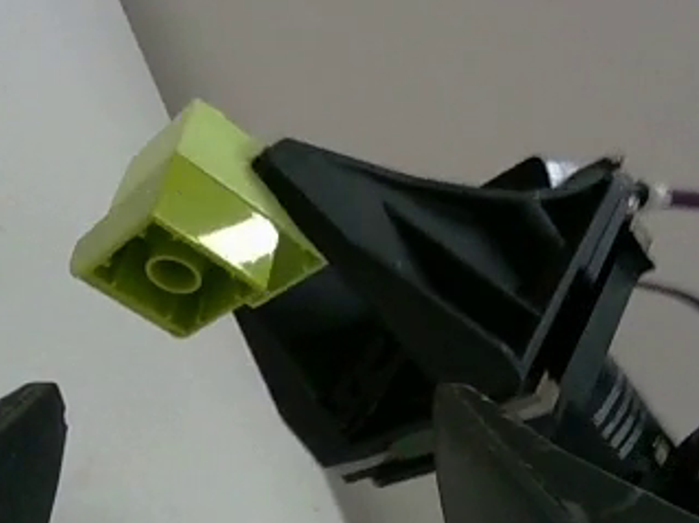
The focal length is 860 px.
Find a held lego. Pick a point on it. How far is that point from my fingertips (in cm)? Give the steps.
Where the fingertips would meet: pixel (257, 401), depth ~ 14.9 cm
Held lego: pixel (193, 219), depth ~ 18.6 cm
Ahead = object depth - fingertip depth = 18.6 - 14.9 = 3.7 cm
Right of the fingertips ~ -1.5 cm
Down from the fingertips ~ -3.5 cm
Total distance = sqrt(ahead**2 + right**2 + down**2) = sqrt(3.7**2 + (-1.5)**2 + (-3.5)**2) = 5.3 cm
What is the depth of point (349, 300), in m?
0.258
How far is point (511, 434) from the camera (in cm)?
11.5
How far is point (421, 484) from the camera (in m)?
0.718
